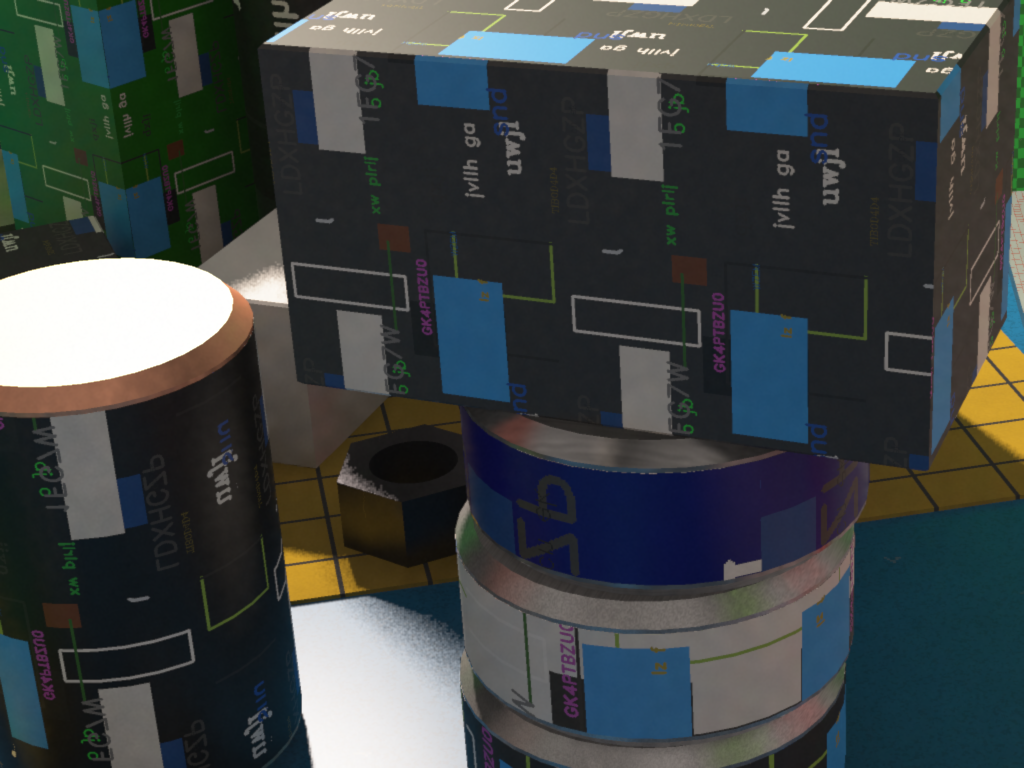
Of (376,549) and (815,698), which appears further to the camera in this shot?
(376,549)

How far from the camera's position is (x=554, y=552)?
1.396ft

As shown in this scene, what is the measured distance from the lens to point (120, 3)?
27.28 inches

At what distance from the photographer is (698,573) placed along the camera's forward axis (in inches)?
16.50

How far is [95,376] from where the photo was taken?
0.440 m

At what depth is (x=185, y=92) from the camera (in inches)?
28.44

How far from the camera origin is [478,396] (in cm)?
42.5

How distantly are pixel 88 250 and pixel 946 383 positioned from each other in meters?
0.373

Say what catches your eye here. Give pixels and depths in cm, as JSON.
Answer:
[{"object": "nut", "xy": [403, 495], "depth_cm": 56.9}]

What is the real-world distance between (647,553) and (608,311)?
0.160 feet

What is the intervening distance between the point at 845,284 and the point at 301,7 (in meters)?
0.332

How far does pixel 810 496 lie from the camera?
42.2cm

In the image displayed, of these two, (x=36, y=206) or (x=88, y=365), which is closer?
(x=88, y=365)

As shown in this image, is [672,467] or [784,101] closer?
[784,101]

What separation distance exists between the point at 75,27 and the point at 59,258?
0.076 meters

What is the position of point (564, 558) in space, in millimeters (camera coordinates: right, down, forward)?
(10, 34, 425)

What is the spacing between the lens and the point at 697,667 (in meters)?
0.427

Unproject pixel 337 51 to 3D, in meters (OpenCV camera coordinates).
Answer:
(-0.033, -0.062, 0.404)
